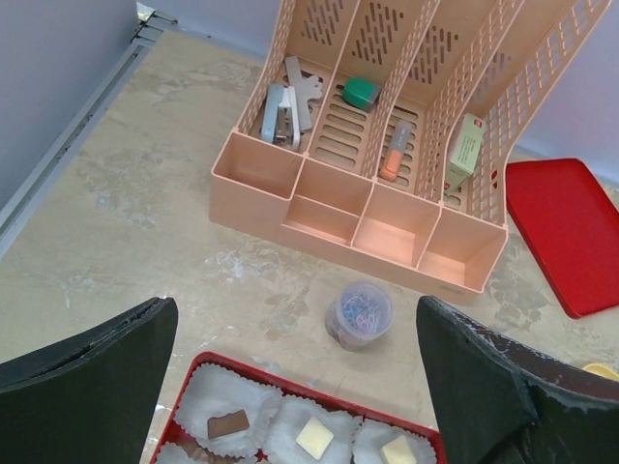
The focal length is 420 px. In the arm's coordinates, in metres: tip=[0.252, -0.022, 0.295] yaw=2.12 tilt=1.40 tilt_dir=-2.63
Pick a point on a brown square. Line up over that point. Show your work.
Brown square: pixel (227, 423)
Spot straight below the gripper: (237, 419)
Error right in the picture ≈ -0.008 m
Error up in the picture ≈ -0.004 m
Picture right, in the arm's axes = (cos(yaw), sin(yaw)) = (cos(2.12), sin(2.12)) = (-0.522, 0.853)
Picture up, in the arm's axes = (-sin(yaw), cos(yaw)) = (-0.853, -0.522)
Move = error right × picture right + error up × picture up = -0.008 × (-0.522, 0.853) + (-0.004) × (-0.853, -0.522) = (0.008, -0.005) m
Target = tip + move = (0.252, -0.022) + (0.008, -0.005) = (0.260, -0.027) m
Length of the move = √(0.008² + (-0.005)²) = 0.009 m
Lined up to begin with (within 0.02 m)? 0.009 < 0.02, so yes
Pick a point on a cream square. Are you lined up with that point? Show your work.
Cream square: pixel (314, 438)
Spot straight below the gripper: (237, 419)
Error right in the picture ≈ 0.071 m
Error up in the picture ≈ -0.013 m
Picture right, in the arm's axes = (cos(yaw), sin(yaw)) = (cos(2.12), sin(2.12)) = (-0.522, 0.853)
Picture up, in the arm's axes = (-sin(yaw), cos(yaw)) = (-0.853, -0.522)
Move = error right × picture right + error up × picture up = 0.071 × (-0.522, 0.853) + (-0.013) × (-0.853, -0.522) = (-0.026, 0.067) m
Target = tip + move = (0.252, -0.022) + (-0.026, 0.067) = (0.226, 0.045) m
Length of the move = √((-0.026)² + 0.067²) = 0.072 m
Lined up (within 0.02 m)? 0.072 ≥ 0.02, so no
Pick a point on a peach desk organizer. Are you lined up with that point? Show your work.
Peach desk organizer: pixel (366, 207)
Spot straight below the gripper: (237, 419)
Error right in the picture ≈ 0.112 m
Error up in the picture ≈ 0.210 m
Picture right, in the arm's axes = (cos(yaw), sin(yaw)) = (cos(2.12), sin(2.12)) = (-0.522, 0.853)
Picture up, in the arm's axes = (-sin(yaw), cos(yaw)) = (-0.853, -0.522)
Move = error right × picture right + error up × picture up = 0.112 × (-0.522, 0.853) + 0.210 × (-0.853, -0.522) = (-0.238, -0.014) m
Target = tip + move = (0.252, -0.022) + (-0.238, -0.014) = (0.014, -0.036) m
Length of the move = √((-0.238)² + (-0.014)²) = 0.238 m
Lined up (within 0.02 m)? 0.238 ≥ 0.02, so no
